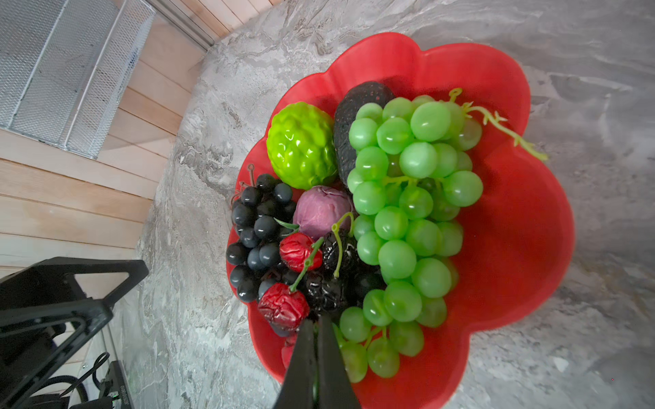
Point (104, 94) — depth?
46.0 cm
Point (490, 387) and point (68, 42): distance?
76.7 cm
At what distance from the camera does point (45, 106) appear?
45.3 cm
